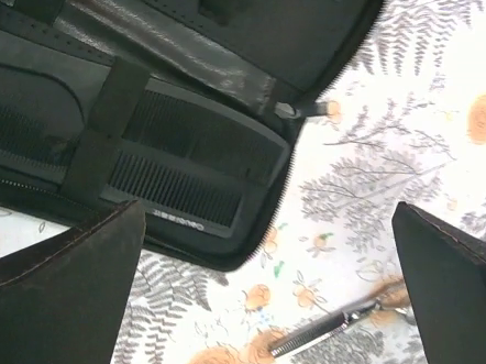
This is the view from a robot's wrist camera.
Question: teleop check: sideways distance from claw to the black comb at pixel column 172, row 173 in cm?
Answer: 5.5cm left

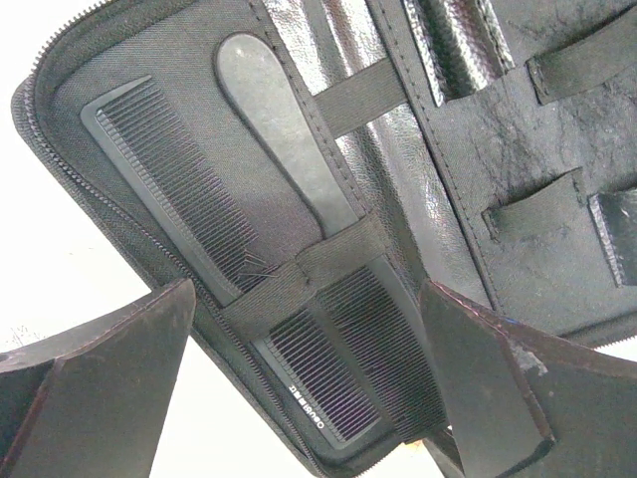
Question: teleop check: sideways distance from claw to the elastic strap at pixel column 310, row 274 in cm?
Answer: 0.1cm right

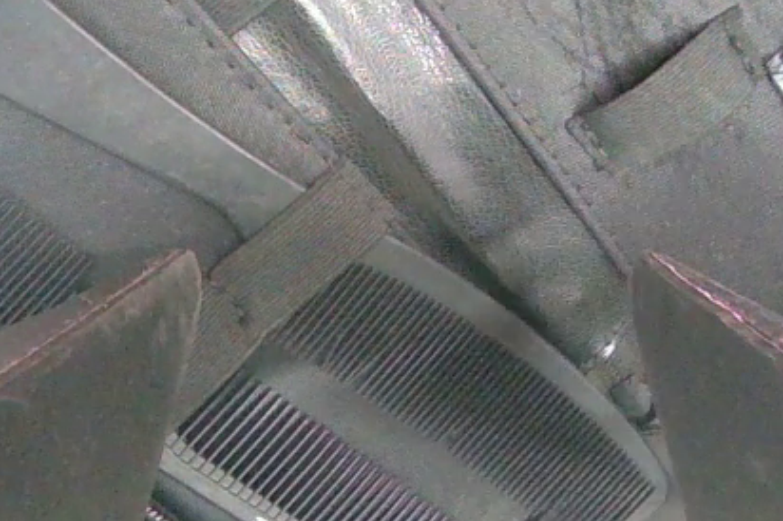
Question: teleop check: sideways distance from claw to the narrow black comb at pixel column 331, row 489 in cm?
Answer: 2.0cm left

